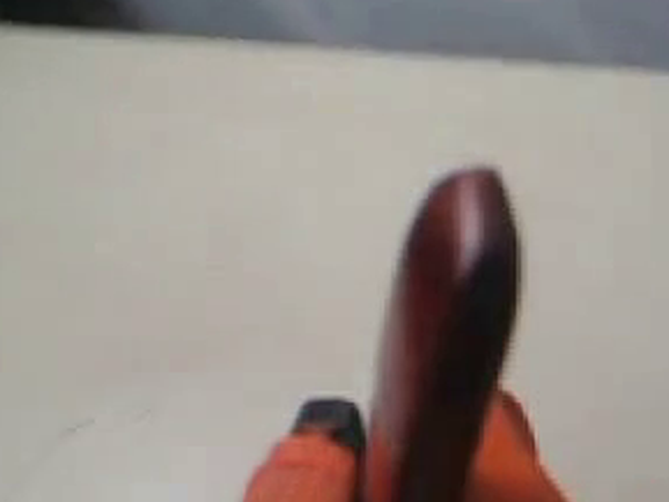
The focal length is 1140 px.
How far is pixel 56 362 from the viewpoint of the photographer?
52.3 cm

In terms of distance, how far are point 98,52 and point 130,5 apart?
21.6 centimetres

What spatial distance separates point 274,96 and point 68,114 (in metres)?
0.136

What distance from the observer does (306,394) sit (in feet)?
1.493

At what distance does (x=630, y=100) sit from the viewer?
49.2cm

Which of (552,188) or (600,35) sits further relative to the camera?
(600,35)

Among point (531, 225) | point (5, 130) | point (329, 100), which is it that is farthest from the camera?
point (5, 130)

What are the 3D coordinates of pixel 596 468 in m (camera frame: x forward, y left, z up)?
(0.386, -0.088, -0.073)

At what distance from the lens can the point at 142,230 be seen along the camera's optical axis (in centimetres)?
56.2

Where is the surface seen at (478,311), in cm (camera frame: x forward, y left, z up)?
(7.2, -0.9, -0.4)

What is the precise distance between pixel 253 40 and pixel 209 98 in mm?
242

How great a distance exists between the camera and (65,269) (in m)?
0.565

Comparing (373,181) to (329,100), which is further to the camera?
(329,100)

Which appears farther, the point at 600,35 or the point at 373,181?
the point at 600,35

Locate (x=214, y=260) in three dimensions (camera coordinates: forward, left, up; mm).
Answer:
(527, 55, -4)

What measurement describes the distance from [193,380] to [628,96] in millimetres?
224

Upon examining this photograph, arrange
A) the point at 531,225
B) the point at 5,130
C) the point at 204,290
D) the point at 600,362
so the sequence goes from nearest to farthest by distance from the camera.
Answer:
the point at 600,362 < the point at 531,225 < the point at 204,290 < the point at 5,130

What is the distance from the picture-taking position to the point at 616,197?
45.9cm

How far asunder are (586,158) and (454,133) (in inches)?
2.70

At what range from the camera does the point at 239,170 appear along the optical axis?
0.563 metres

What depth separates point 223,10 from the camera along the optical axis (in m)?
0.835

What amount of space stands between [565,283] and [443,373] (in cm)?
37.3

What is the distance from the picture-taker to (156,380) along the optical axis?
0.492 meters
